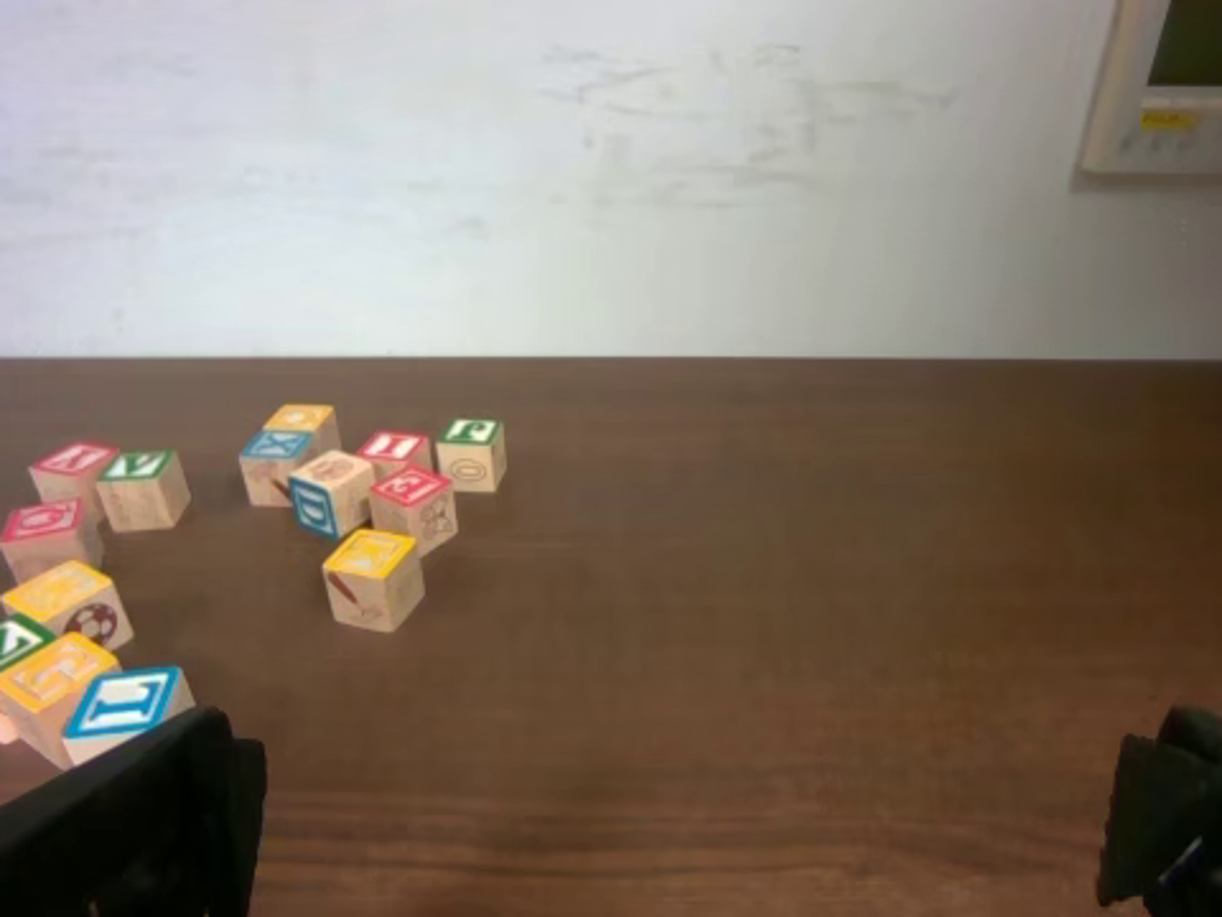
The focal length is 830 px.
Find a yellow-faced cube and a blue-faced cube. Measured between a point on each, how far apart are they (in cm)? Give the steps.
Yellow-faced cube: at (372, 571), depth ≈ 35.0 cm
Blue-faced cube: at (133, 699), depth ≈ 28.6 cm
Offset across the image ≈ 7.3 cm
Depth offset = 35.0 - 28.6 = 6.4 cm
Total distance = √(offset across the image² + depth offset²) = √(7.3² + 6.4²) = 9.7 cm
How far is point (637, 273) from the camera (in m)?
0.601
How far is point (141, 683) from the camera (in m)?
0.292
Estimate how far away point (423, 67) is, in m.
0.528
